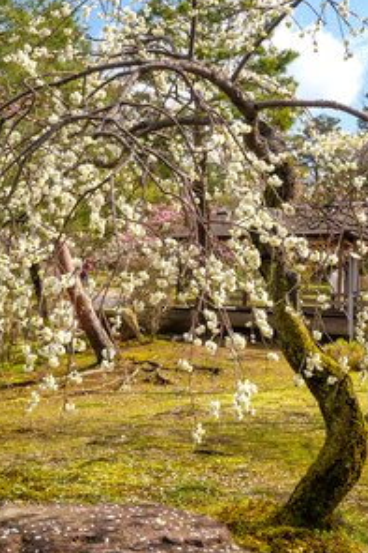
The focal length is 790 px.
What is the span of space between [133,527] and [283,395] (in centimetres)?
1072

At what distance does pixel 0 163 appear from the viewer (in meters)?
6.78

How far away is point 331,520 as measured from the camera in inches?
284

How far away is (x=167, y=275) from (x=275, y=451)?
5.01 meters

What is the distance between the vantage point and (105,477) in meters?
8.69

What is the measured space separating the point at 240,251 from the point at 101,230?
120 cm

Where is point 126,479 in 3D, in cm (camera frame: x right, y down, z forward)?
(-63, 217, 869)

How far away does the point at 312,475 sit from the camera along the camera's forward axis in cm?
707

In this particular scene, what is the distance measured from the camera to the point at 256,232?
672 cm

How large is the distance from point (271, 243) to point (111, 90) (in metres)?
3.03

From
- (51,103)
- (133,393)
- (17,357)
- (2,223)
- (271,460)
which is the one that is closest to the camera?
(2,223)

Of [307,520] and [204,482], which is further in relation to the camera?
[204,482]

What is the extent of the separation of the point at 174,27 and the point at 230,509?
18.5ft

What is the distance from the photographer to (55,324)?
5.36 metres

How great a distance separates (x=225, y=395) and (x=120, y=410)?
195 centimetres

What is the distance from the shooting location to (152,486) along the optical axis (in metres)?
8.43

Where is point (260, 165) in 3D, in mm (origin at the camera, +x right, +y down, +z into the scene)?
(556, -815, 5796)

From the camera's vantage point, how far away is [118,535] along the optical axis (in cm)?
485

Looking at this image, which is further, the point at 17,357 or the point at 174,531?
the point at 17,357

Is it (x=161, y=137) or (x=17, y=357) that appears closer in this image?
(x=161, y=137)

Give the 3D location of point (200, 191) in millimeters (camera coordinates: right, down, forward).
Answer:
(148, -763, 7075)

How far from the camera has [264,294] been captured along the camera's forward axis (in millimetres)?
5805

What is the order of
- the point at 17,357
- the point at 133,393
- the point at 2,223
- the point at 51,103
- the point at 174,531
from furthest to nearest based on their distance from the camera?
the point at 17,357, the point at 133,393, the point at 51,103, the point at 2,223, the point at 174,531
